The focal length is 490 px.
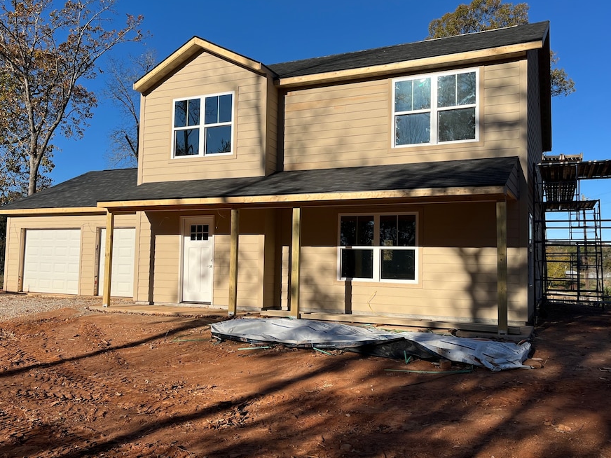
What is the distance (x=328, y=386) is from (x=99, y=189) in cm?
1318

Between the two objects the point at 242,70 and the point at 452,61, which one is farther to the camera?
the point at 242,70

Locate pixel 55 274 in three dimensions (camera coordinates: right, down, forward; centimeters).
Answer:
(-810, 146, 1601)

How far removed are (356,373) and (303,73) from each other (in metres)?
7.68

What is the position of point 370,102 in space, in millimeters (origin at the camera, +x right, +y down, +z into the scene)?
(1442, -2812, 10886)

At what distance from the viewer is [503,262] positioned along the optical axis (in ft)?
26.7

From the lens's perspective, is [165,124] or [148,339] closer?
[148,339]

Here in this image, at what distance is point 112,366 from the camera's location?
7173 mm

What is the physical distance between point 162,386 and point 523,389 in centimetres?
428

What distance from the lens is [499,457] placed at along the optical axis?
3.73 m

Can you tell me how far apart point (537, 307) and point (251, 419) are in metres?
9.69

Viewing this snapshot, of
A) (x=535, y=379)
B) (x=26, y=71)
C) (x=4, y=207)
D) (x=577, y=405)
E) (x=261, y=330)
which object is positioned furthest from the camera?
(x=26, y=71)

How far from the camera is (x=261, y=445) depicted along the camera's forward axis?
13.6 ft

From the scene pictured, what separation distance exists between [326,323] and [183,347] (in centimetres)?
243

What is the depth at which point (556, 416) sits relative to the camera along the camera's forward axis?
4.56 m

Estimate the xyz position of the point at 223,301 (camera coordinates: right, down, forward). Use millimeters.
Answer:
(-1954, 1721, 11692)

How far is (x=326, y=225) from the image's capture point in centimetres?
1099

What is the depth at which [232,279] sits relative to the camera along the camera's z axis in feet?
34.3

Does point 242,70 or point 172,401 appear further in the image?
point 242,70

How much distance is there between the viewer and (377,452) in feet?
12.8

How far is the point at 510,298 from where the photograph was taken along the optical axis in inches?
360

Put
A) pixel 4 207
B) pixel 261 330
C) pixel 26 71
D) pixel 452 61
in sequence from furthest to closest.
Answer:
pixel 26 71
pixel 4 207
pixel 452 61
pixel 261 330

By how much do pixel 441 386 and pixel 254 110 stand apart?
7.94m
